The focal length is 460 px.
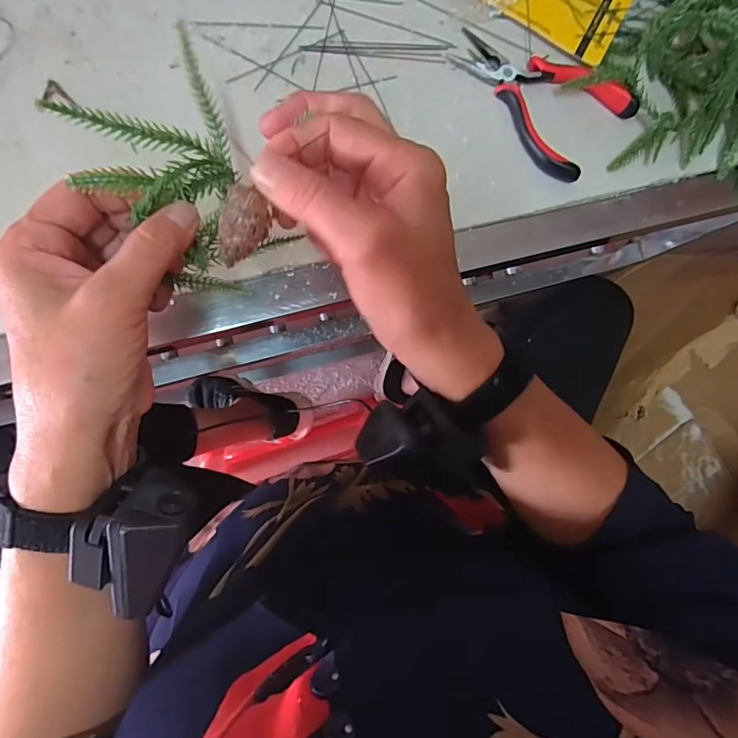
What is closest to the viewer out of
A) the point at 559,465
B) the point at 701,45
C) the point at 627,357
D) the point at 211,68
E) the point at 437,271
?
the point at 437,271

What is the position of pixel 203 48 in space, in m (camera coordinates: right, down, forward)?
(-0.110, -0.214, 0.309)

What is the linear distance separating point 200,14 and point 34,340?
263 mm

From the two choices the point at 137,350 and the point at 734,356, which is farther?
the point at 734,356

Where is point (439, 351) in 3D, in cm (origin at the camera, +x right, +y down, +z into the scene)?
(3.1, -0.8, 20.6)

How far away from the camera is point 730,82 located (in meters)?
0.32

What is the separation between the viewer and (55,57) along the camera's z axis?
29.6 cm

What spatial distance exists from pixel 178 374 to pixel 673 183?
1.559ft

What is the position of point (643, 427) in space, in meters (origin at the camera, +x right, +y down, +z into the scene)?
(0.710, 0.150, 1.196)

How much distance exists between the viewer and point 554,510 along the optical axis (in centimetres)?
27.2

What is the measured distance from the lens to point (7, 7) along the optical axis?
29.3 centimetres

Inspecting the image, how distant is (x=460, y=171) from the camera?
333 millimetres

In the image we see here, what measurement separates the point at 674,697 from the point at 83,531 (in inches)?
9.39

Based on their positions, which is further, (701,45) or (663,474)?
(663,474)

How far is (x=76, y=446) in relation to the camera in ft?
0.62

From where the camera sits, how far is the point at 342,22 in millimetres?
326

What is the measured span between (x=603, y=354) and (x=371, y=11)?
0.44m

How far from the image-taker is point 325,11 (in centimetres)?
32.4

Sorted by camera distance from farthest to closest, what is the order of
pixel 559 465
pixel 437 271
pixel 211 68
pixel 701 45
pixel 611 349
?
1. pixel 611 349
2. pixel 701 45
3. pixel 211 68
4. pixel 559 465
5. pixel 437 271

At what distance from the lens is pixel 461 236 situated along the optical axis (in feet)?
1.09

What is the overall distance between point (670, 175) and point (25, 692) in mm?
515

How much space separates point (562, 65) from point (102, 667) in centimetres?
47.4

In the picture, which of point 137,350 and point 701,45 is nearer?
point 137,350
